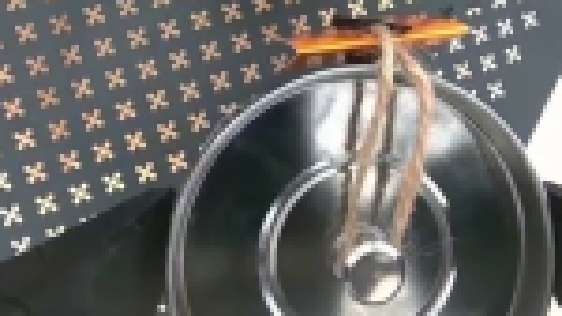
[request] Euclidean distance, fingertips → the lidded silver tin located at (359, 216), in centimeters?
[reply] 1.2
